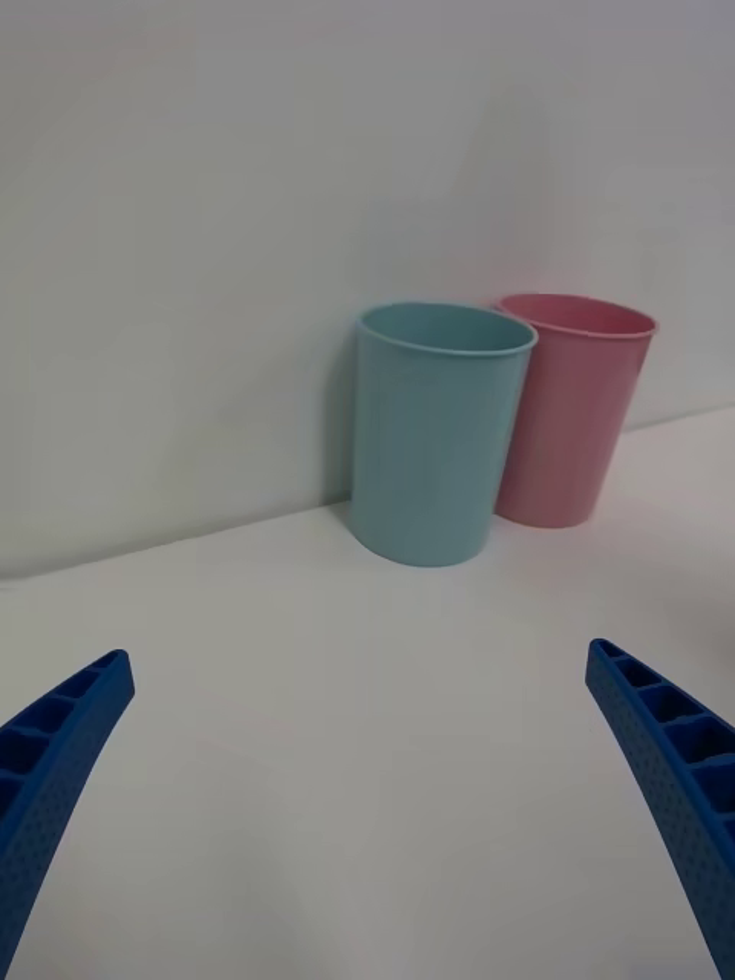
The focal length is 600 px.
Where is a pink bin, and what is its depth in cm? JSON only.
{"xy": [582, 372], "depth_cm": 57.7}
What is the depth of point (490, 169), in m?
0.583
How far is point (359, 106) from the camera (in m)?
0.499
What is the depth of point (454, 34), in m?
0.508
